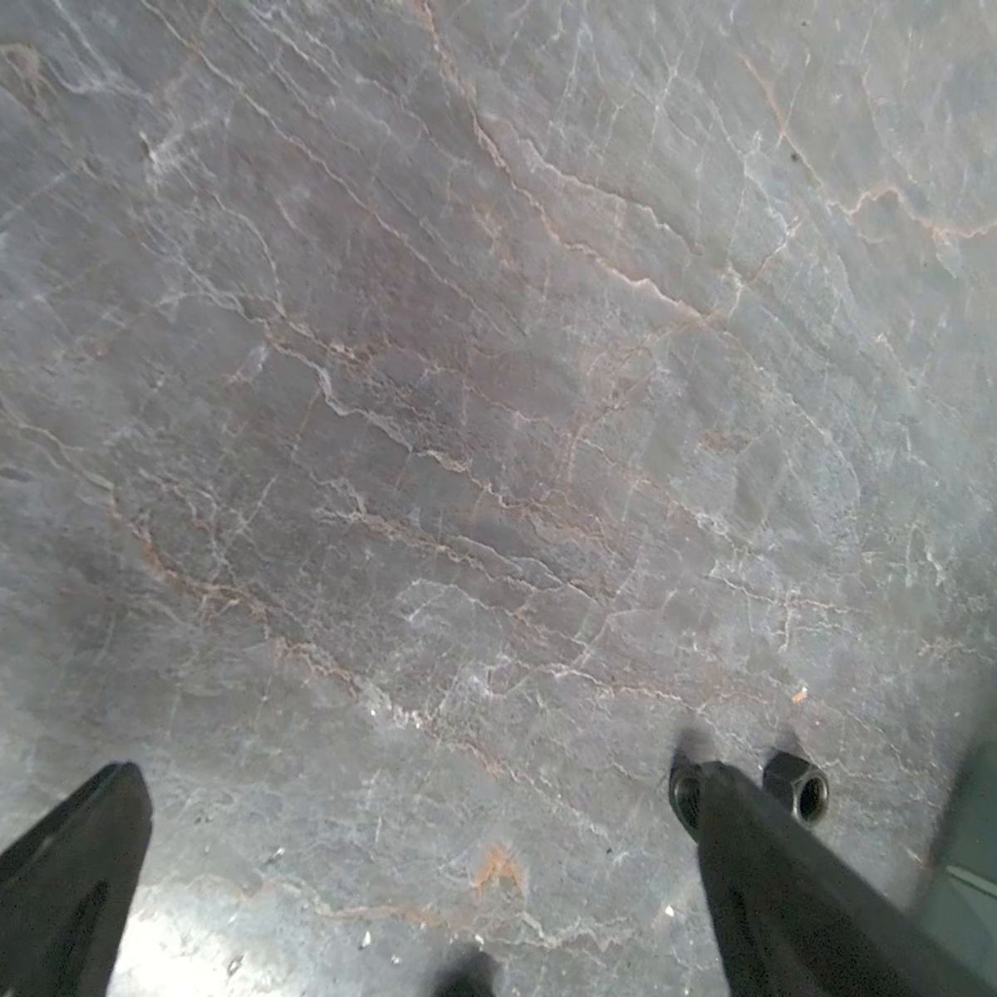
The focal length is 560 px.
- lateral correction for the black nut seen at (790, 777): right
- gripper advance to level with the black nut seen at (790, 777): 7.2 cm
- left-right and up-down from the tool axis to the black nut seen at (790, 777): right: 13.6 cm / down: 9.1 cm
